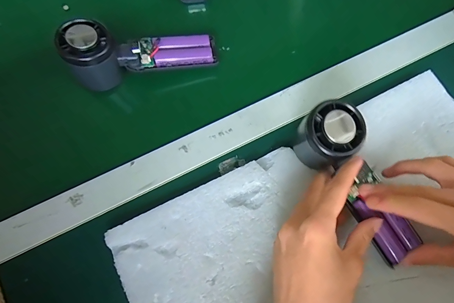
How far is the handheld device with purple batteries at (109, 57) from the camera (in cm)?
31.8
